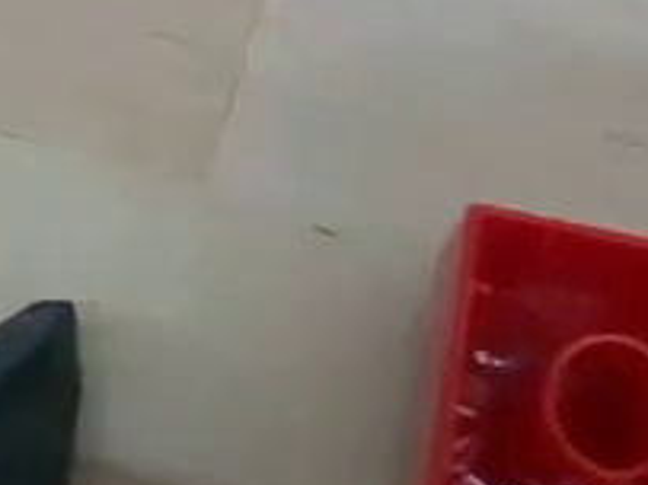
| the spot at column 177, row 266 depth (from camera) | 117 mm |
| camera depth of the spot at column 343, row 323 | 116 mm |
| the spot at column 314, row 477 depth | 112 mm |
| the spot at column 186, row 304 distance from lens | 116 mm |
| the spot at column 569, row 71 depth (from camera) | 126 mm |
